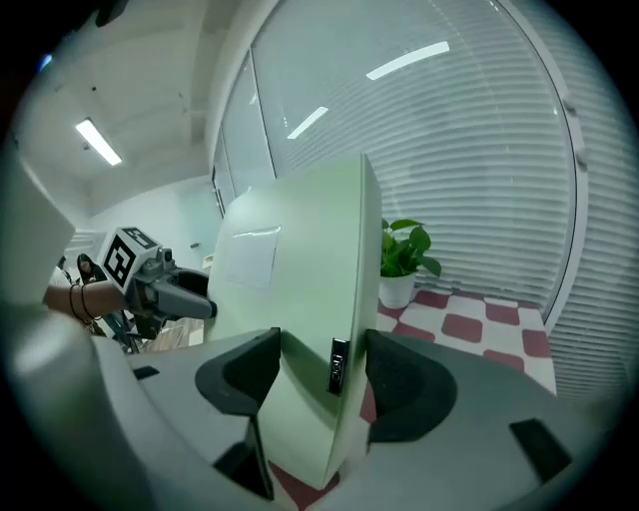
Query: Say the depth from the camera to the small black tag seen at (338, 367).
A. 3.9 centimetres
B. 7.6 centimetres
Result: B.
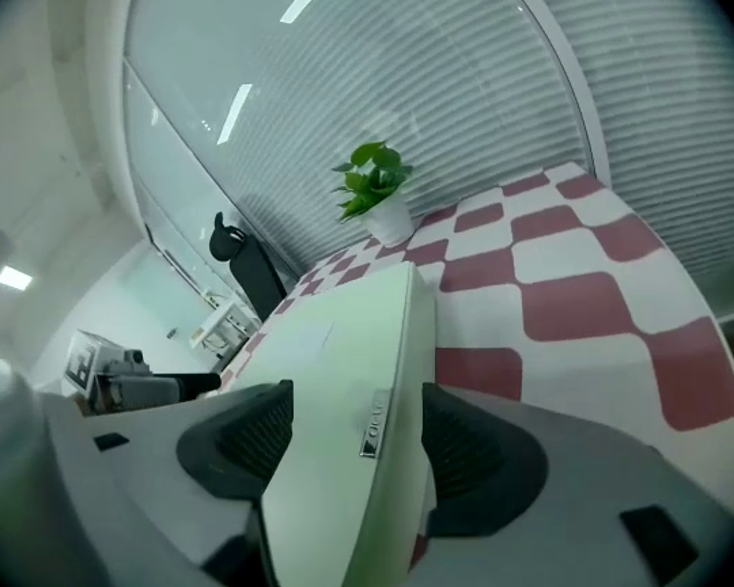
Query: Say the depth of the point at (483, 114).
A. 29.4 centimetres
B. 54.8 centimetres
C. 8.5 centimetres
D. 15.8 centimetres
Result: A.
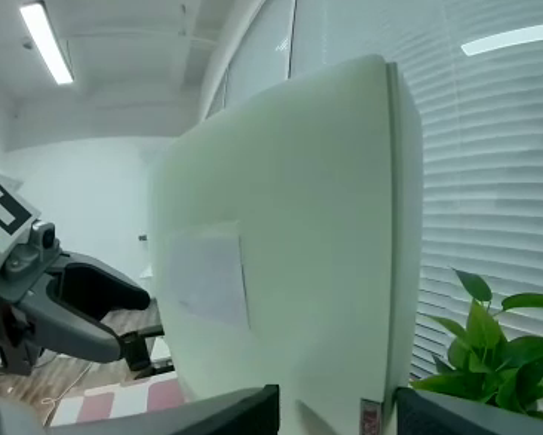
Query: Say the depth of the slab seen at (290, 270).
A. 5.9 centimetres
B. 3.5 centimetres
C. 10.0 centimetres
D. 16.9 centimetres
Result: C.
